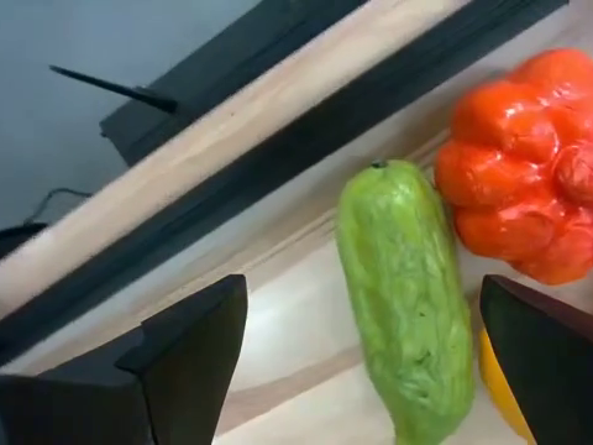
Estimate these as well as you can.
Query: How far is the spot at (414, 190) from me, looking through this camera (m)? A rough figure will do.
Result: around 0.14 metres
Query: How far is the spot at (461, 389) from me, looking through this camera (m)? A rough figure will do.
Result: around 0.15 metres
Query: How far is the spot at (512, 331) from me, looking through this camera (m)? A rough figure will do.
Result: around 0.09 metres
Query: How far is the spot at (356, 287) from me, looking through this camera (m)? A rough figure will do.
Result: around 0.15 metres
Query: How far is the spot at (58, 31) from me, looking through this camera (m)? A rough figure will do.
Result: around 1.01 metres
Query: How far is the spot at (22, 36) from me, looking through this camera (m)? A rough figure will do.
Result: around 1.03 metres
